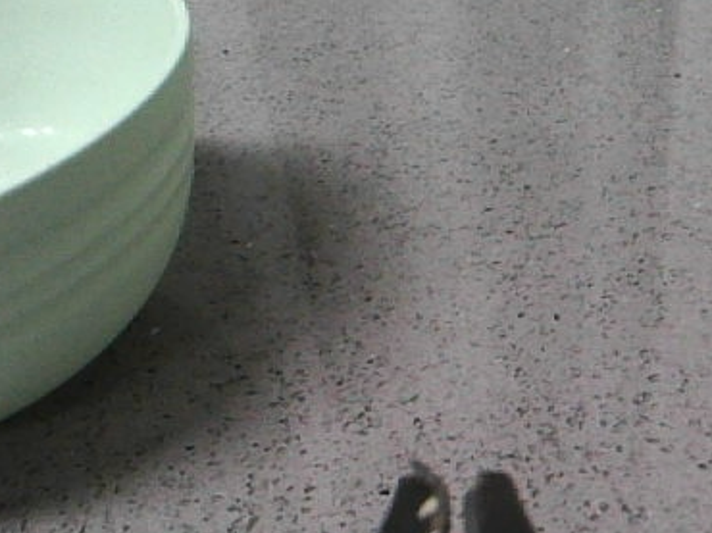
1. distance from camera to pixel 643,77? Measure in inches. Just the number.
16.5
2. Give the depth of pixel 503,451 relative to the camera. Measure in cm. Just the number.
25.4
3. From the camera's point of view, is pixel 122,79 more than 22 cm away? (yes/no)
yes
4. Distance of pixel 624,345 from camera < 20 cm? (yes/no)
no
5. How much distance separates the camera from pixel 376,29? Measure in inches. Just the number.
19.7
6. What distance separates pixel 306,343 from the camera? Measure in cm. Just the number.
30.1
